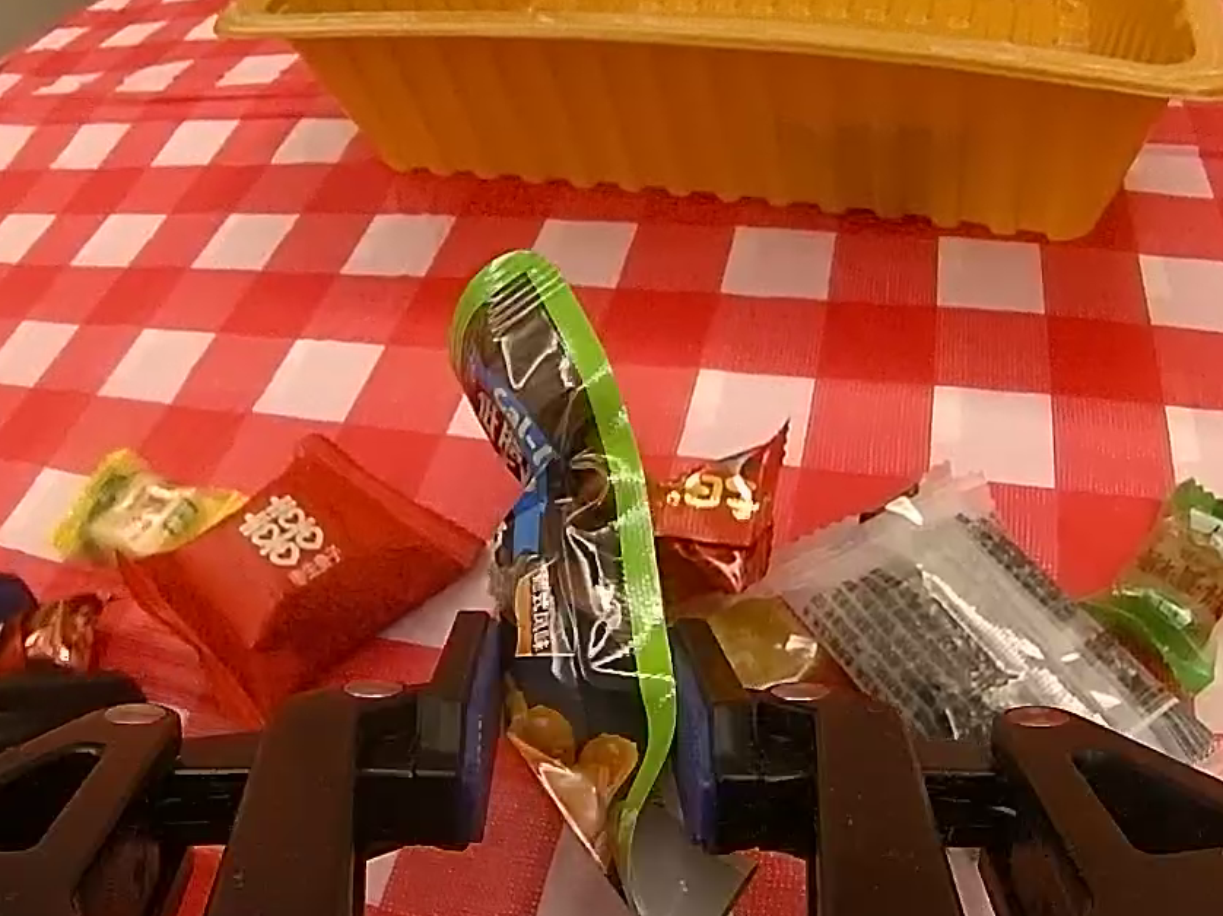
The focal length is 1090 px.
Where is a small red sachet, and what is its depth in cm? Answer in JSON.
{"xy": [329, 554], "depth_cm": 20.1}
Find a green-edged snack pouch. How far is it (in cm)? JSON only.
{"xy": [571, 560], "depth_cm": 14.1}
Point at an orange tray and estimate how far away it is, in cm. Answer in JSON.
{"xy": [985, 80], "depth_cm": 23.1}
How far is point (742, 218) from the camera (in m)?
0.299
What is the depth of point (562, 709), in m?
0.130
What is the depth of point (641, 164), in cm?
30.1
